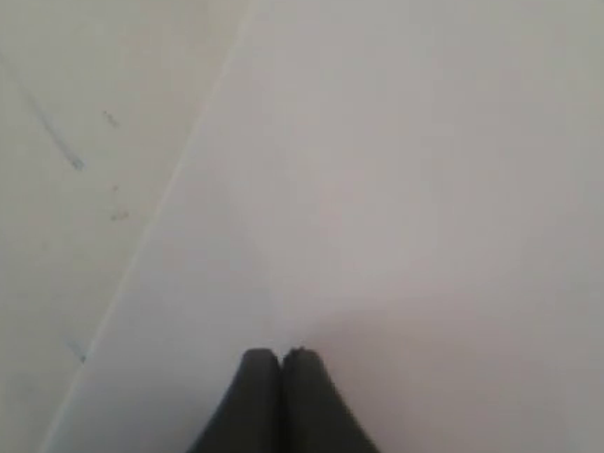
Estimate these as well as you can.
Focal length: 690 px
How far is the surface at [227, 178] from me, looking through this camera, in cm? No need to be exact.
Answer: 14 centimetres
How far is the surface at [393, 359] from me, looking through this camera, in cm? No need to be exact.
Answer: 14 centimetres
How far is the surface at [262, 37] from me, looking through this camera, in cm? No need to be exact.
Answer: 16 centimetres
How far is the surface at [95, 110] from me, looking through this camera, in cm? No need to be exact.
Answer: 13 centimetres
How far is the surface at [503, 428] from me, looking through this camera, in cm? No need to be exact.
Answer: 15 centimetres
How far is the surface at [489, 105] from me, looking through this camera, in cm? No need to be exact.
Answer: 19 centimetres
